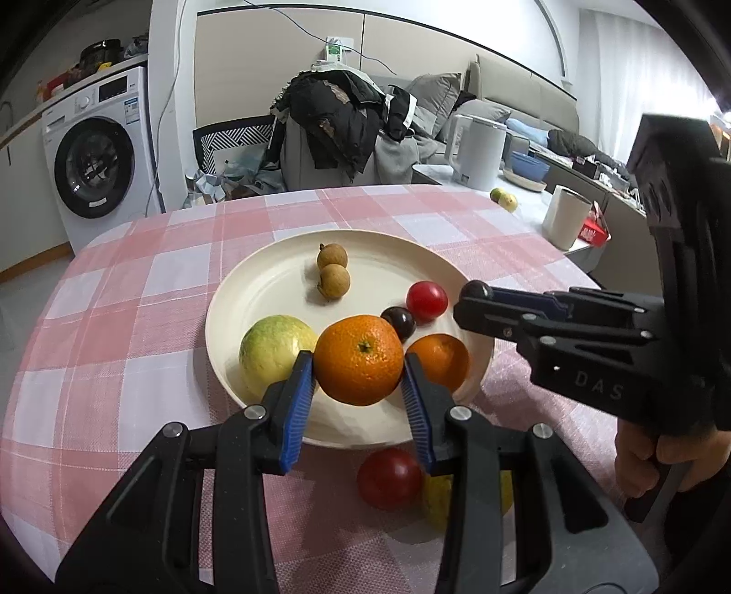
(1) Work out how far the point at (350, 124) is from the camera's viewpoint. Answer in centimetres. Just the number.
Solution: 109.2
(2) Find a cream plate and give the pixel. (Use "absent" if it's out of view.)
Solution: (273, 283)
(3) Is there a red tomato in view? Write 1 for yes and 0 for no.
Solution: 1
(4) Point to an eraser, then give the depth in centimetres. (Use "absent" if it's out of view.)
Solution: absent
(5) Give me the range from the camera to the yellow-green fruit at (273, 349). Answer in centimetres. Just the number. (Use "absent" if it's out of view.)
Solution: 15.4
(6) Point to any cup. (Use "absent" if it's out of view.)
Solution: (567, 217)
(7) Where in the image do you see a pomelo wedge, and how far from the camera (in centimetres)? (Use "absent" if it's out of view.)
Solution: absent
